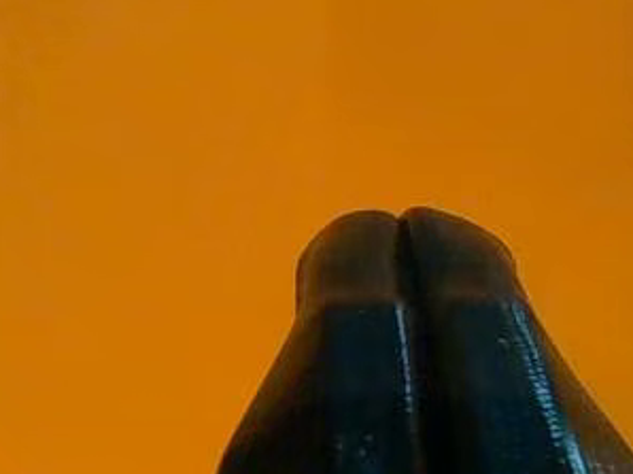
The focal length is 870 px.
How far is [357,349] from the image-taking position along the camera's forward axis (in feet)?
0.227

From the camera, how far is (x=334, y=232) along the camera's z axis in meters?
0.096

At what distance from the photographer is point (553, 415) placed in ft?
0.211

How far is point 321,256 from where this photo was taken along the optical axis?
0.298ft

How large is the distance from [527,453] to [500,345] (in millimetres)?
10

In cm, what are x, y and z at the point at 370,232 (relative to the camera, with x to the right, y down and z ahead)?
(0.6, 0.0, 9.2)

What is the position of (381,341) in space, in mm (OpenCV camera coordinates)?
(5, 8, 70)

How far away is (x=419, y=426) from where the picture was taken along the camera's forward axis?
0.212 ft

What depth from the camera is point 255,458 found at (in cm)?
6.7

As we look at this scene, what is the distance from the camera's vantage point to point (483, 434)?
0.063 m

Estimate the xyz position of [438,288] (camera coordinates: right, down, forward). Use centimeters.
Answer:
(1.1, 0.5, 7.7)

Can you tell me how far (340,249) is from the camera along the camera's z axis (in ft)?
0.293

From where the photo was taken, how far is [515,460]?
2.41 inches
